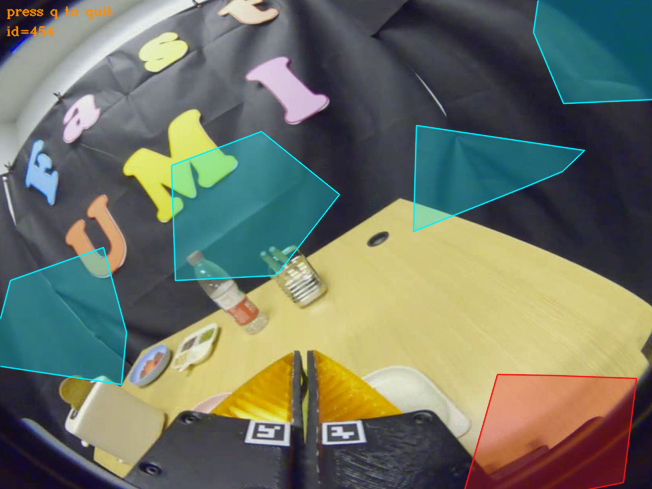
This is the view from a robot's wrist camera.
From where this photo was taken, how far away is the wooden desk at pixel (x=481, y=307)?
About 27.8 cm.
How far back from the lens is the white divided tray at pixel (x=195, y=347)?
About 55.2 cm.
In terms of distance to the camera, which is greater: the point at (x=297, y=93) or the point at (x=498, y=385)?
The point at (x=297, y=93).
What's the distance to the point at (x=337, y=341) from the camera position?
About 37.6 cm.
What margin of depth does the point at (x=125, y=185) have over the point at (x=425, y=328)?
About 39.8 cm.
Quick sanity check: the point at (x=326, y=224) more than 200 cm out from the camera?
No.
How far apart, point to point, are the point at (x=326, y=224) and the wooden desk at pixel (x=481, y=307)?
About 65.9 cm.
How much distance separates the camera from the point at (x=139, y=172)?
About 70.5 cm.
